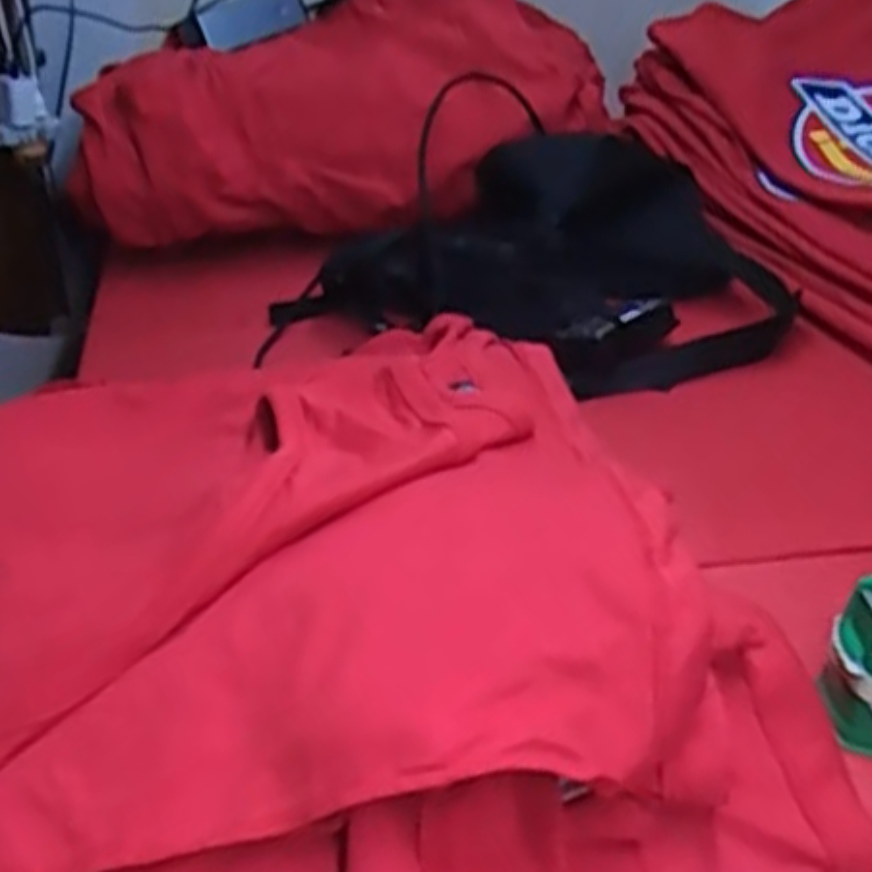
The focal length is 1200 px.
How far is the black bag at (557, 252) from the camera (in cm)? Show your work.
Endpoints: (322, 265), (793, 321)
Actual size ≈ 37.4 cm
Apparent size = √((793 - 322)² + (321 - 265)²) = 474 px
Depth = focal length × actual size / apparent size = 1200 × 37.4 / 474 = 94.7 cm
